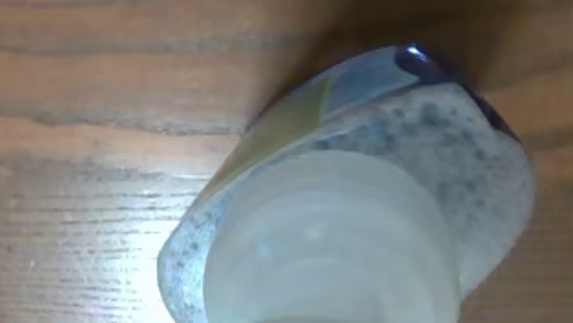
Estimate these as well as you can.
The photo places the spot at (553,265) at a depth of 217 millimeters.
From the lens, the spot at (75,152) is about 226 millimeters away.
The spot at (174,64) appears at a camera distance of 212 millimeters.
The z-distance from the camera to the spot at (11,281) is 246 millimeters.
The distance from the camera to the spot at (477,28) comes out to 197 millimeters.
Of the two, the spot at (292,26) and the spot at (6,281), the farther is the spot at (6,281).
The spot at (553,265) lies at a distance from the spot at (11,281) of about 217 millimeters.
